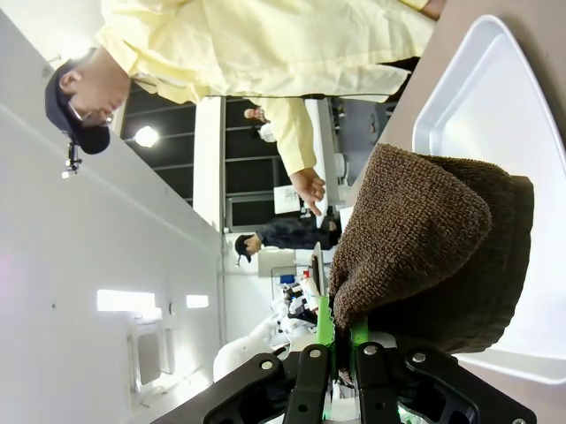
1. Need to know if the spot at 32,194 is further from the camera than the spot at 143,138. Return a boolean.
false
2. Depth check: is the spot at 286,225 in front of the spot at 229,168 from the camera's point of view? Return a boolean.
true
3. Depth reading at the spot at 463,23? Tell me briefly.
About 0.30 m.
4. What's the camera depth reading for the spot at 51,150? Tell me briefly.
Its depth is about 1.74 m.
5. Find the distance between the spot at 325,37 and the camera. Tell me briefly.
I'd estimate 0.55 m.
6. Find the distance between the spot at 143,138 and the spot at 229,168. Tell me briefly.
About 1.95 m.
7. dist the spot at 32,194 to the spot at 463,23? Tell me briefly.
It comes to 2.12 m.
